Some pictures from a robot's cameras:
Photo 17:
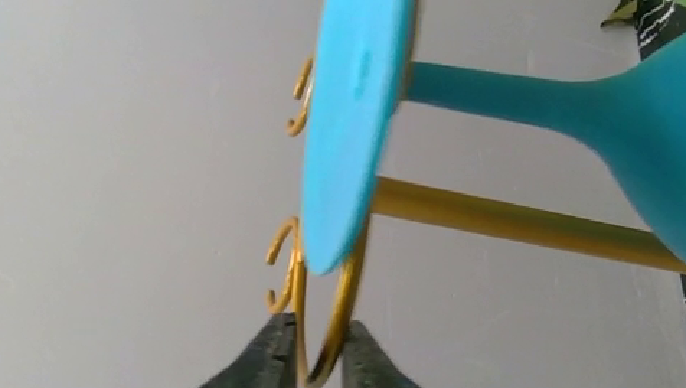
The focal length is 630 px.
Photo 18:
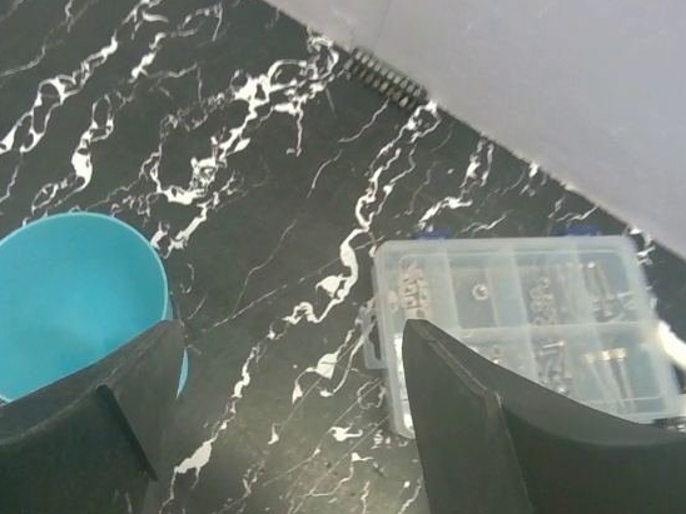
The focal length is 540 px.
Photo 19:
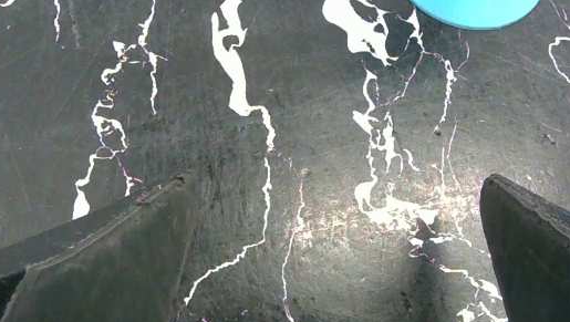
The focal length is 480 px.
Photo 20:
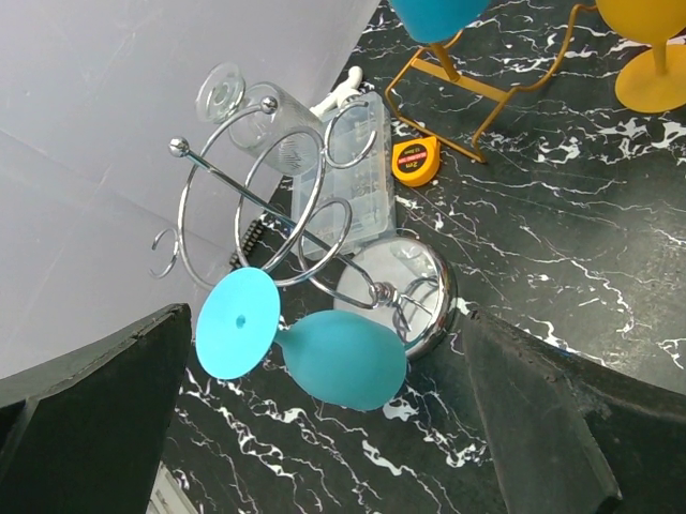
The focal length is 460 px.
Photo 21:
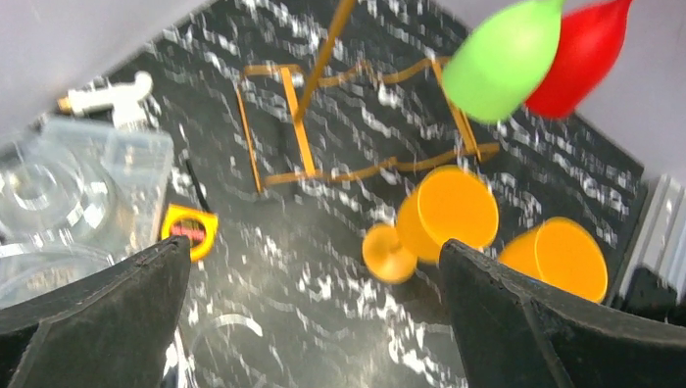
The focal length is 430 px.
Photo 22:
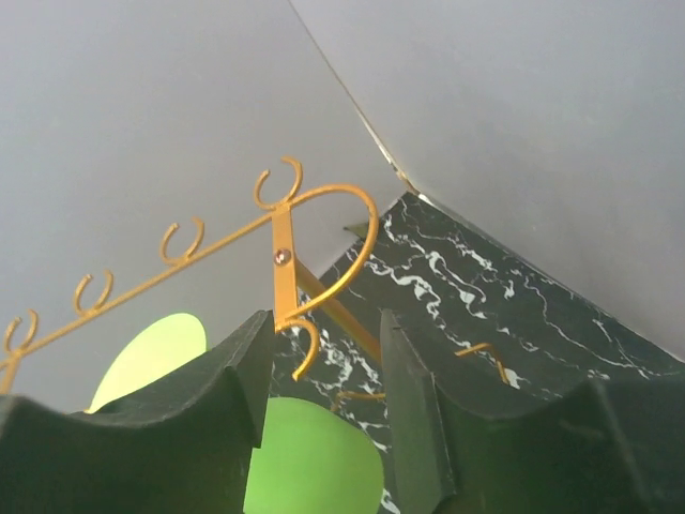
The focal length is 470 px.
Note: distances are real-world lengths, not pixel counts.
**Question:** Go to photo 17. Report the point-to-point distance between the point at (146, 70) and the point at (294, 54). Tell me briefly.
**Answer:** About 118 mm apart.

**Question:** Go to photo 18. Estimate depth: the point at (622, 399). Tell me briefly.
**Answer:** About 393 mm from the camera.

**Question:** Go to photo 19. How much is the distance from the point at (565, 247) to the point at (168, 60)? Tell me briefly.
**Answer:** Roughly 152 mm.

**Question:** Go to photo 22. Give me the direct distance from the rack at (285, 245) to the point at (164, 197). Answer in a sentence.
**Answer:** My estimate is 336 mm.

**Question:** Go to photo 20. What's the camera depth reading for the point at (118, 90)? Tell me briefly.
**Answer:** Around 525 mm.

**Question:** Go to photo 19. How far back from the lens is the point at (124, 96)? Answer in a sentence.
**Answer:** It's about 185 mm away.

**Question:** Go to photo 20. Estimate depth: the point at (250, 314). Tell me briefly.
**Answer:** Close to 301 mm.

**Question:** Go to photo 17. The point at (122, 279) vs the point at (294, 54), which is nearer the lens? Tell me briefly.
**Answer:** Should be the point at (122, 279).

